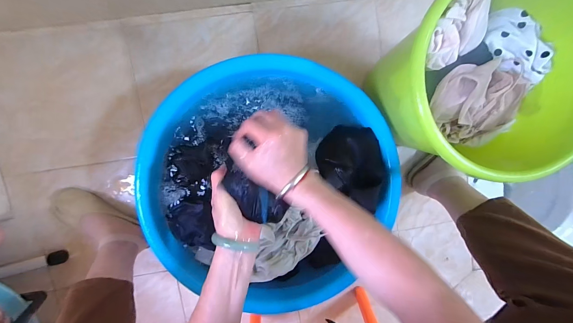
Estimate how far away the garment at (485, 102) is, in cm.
46.3
